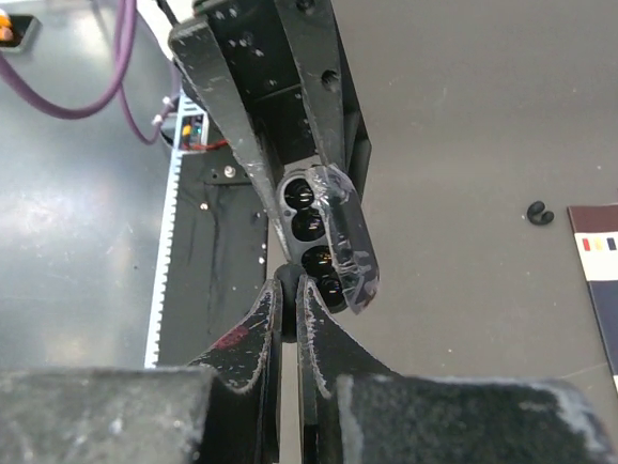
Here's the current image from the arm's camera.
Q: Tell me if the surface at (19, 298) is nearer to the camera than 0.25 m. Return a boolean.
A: False
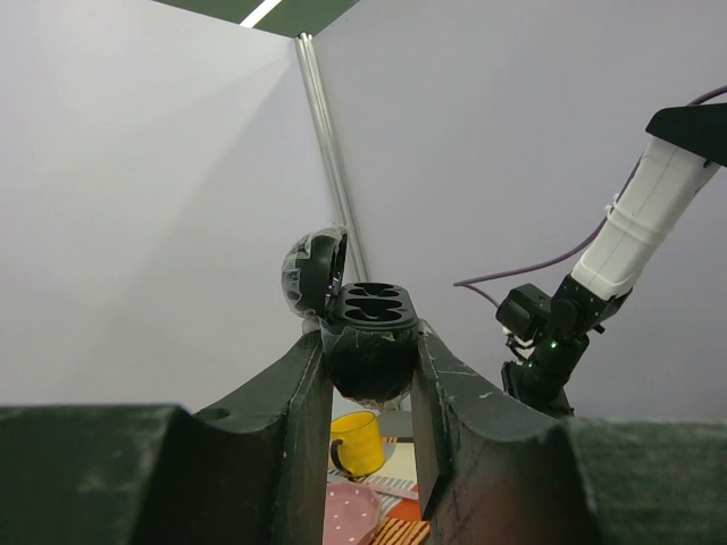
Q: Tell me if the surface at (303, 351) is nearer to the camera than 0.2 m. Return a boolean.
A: True
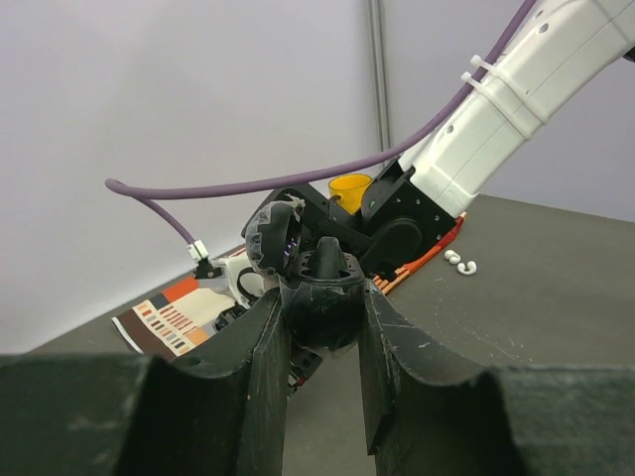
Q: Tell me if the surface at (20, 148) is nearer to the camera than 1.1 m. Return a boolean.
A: True
